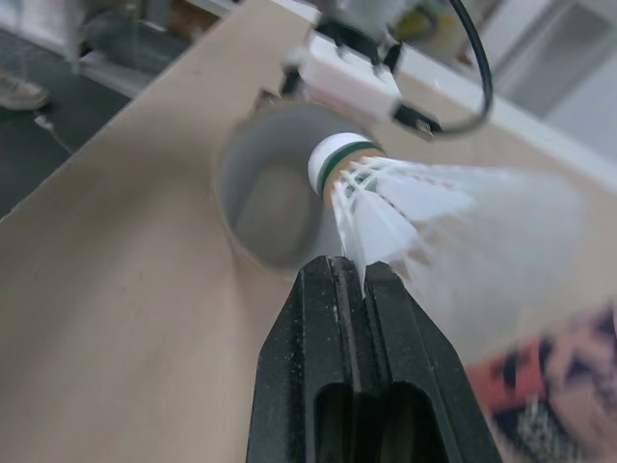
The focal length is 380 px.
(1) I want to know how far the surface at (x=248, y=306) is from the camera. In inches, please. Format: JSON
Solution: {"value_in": 9.3}
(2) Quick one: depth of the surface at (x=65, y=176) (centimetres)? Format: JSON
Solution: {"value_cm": 23.8}
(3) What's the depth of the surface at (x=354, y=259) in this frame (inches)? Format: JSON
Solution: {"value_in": 3.7}
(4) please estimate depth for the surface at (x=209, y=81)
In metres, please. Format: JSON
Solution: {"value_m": 0.351}
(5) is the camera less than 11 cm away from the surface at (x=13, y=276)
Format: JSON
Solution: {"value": false}
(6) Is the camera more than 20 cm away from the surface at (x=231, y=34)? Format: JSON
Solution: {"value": true}
